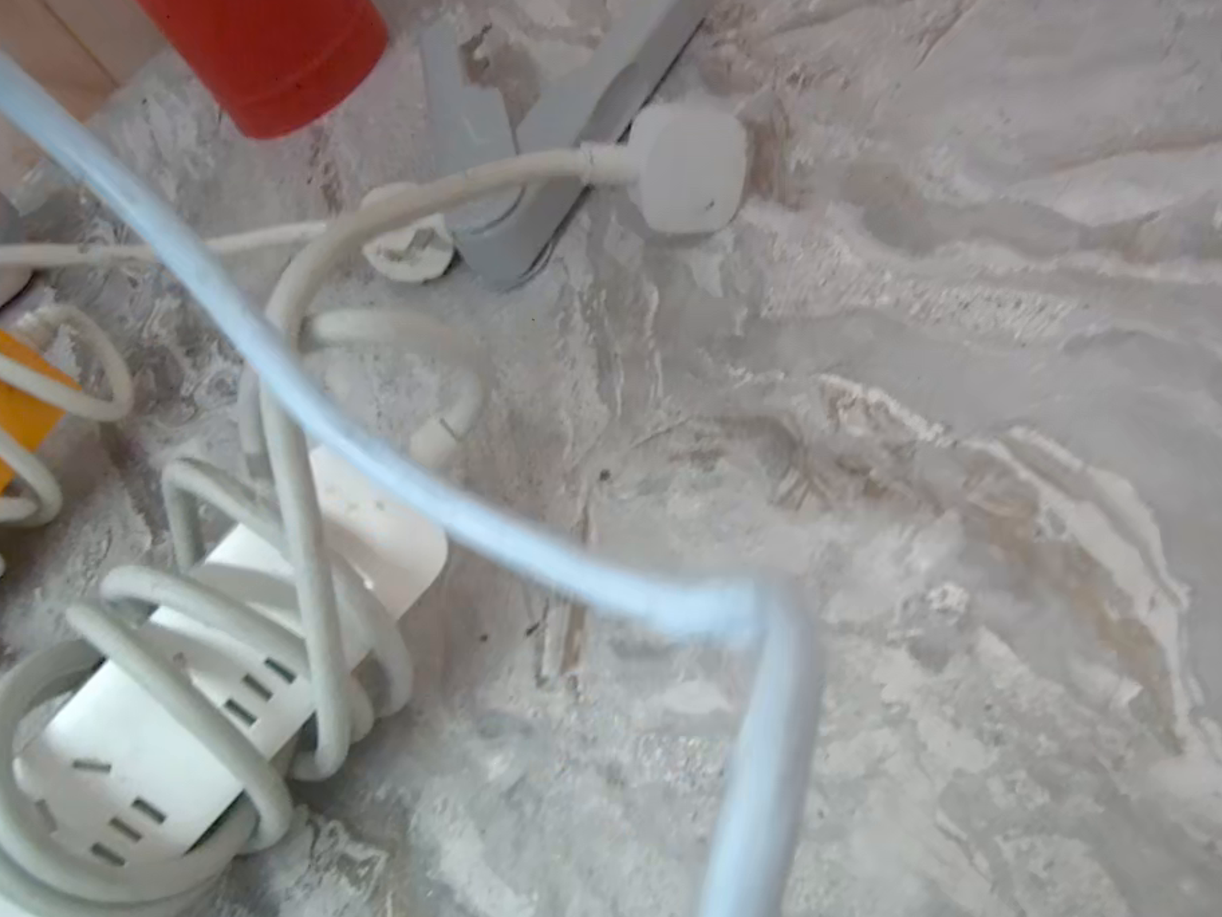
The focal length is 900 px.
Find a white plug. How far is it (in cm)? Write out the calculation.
Pixel: (688, 142)
Endpoints: (639, 168), (747, 168)
Size in the image = 747 - 639 = 108 px
Actual size ≈ 3.5 cm
Distance = focal length * actual size / size in the image = 900 * 3.5 / 108 = 29.2 cm
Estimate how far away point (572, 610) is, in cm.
24.5
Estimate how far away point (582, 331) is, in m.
0.30
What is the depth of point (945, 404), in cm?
23.6
